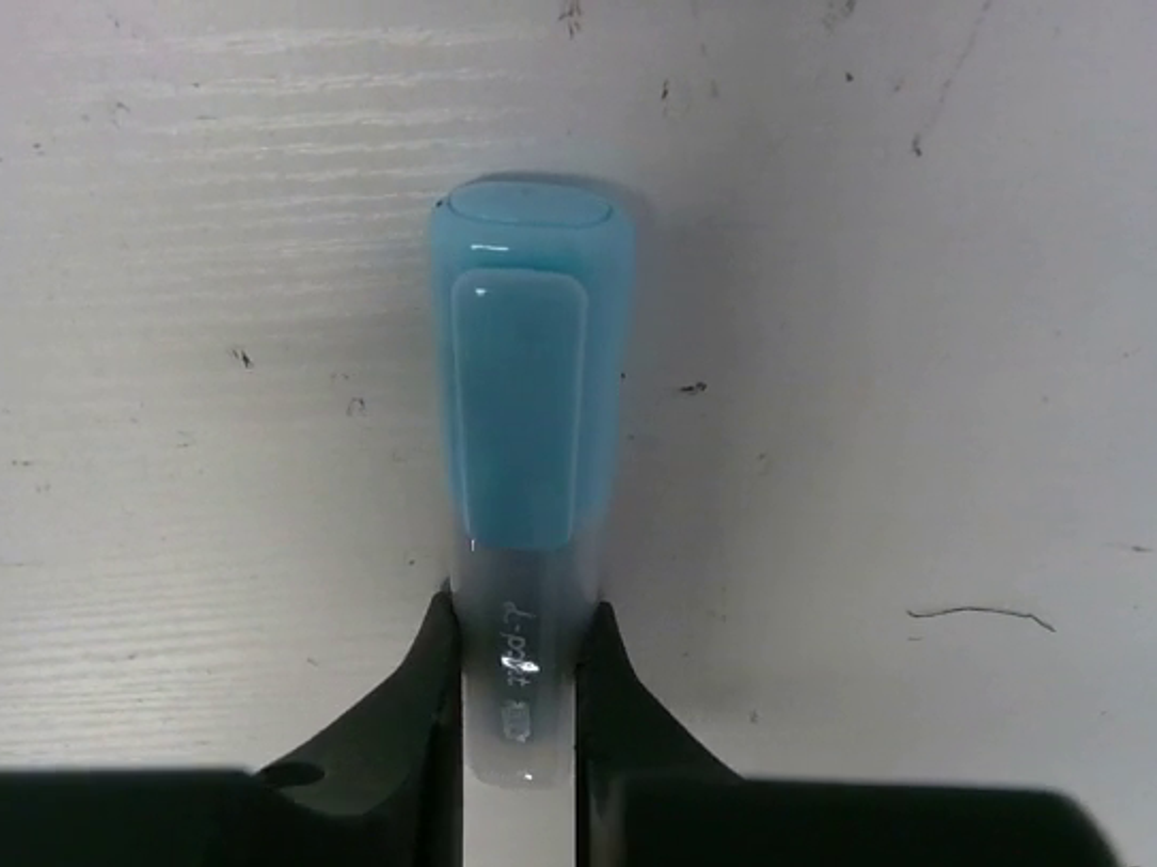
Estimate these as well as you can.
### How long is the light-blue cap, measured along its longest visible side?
4.9 centimetres

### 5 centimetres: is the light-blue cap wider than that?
no

